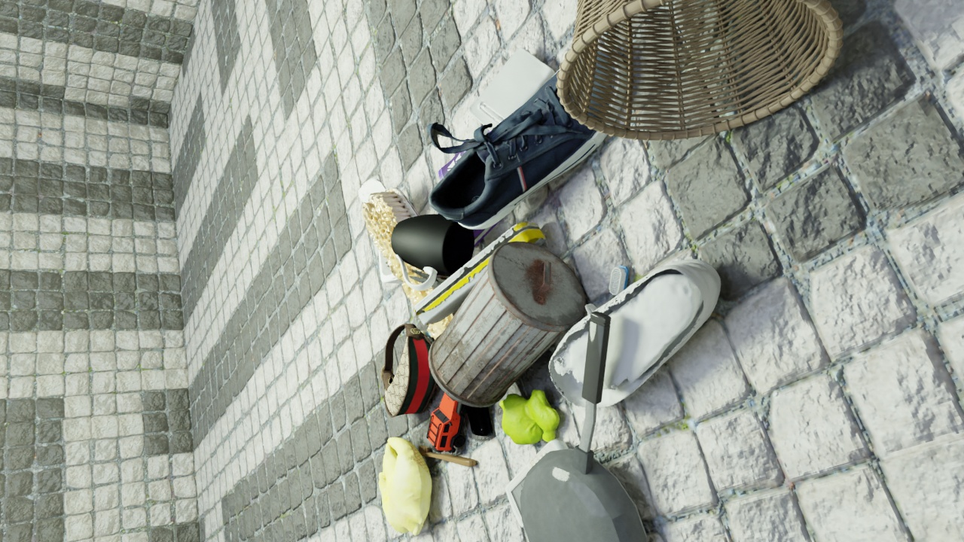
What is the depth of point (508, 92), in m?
0.914
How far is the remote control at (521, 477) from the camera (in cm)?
88.7
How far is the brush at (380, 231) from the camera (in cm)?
106.6
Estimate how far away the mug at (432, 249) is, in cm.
97.1
